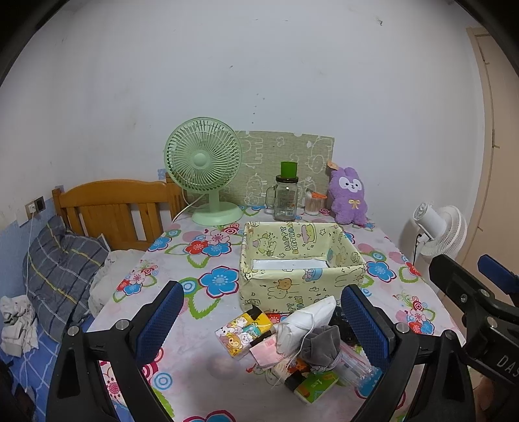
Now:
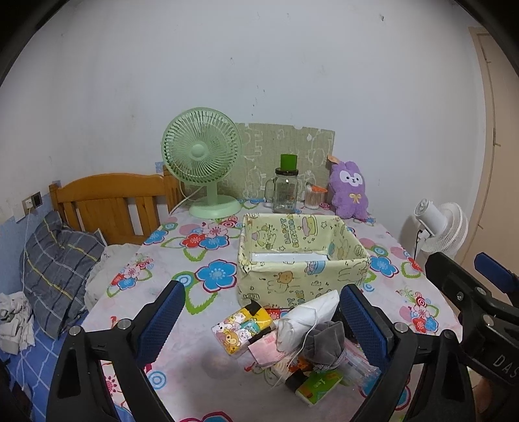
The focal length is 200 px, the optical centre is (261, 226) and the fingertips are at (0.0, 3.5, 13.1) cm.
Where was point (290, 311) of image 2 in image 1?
[289, 315]
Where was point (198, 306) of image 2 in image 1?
[201, 311]
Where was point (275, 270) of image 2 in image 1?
[275, 277]
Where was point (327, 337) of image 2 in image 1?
[323, 340]
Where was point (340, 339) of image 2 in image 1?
[336, 342]
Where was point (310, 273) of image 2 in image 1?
[308, 280]
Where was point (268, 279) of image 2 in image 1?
[268, 286]
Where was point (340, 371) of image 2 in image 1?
[336, 372]
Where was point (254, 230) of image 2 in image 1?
[255, 238]
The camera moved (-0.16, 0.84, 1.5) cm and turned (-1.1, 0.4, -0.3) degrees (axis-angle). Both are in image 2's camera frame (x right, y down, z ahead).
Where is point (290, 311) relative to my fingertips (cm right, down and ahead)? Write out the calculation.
Match in image 1: (289, 315)
Lens distortion: small
Without the rotation = (289, 315) rotated by (1.1, -0.4, 0.3) degrees = (287, 310)
Shift in x = 287 - 290 = -3 px, too small to triangulate
Estimated depth ~ 20.6 cm
Right of the camera ~ 3.2 cm
Down from the camera ~ 9.3 cm
From the fingertips = (right, down, depth) - fingertips = (3.2, 9.3, 20.6) - (0.0, 3.5, 13.1) = (3.2, 5.8, 7.5) cm
Is that point where the fingertips would close? no
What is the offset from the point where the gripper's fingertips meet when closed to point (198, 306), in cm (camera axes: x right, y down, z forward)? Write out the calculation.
Match in image 1: (201, 311)
Lens distortion: too large to triangulate
Estimated depth ~ 29.6 cm
Right of the camera ~ -10.3 cm
Down from the camera ~ 13.0 cm
From the fingertips = (right, down, depth) - fingertips = (-10.3, 13.0, 29.6) - (0.0, 3.5, 13.1) = (-10.3, 9.5, 16.5) cm
Is that point where the fingertips would close? no
